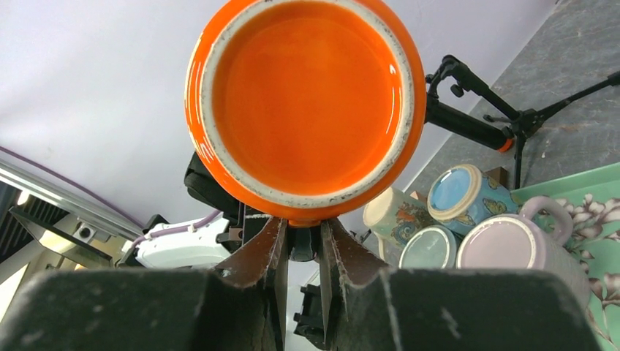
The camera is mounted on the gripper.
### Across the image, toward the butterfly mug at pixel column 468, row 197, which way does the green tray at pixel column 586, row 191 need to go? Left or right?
left

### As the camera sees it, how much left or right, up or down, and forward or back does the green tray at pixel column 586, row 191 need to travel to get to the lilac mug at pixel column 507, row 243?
12.0cm left, 5.2cm down, 4.0cm back

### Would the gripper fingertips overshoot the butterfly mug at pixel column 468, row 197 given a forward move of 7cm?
no

